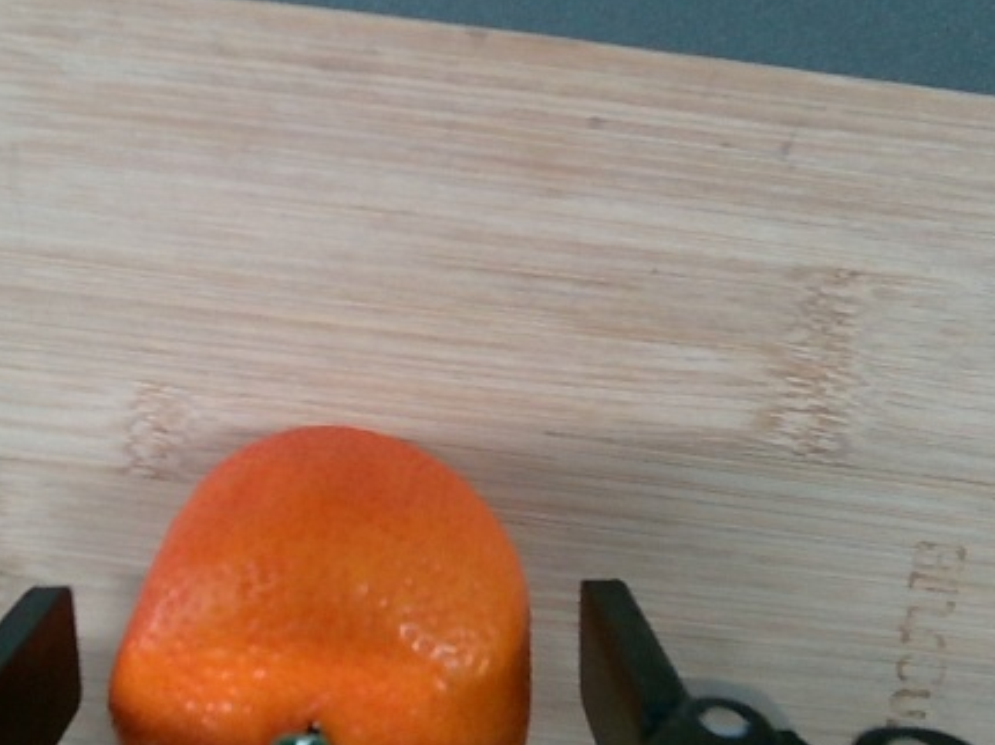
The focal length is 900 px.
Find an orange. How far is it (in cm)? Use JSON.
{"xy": [322, 679], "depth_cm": 12.0}
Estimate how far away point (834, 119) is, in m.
0.17
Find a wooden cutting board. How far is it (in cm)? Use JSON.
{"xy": [3, 248], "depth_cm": 17.0}
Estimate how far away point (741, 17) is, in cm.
17.4
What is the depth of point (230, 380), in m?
0.17
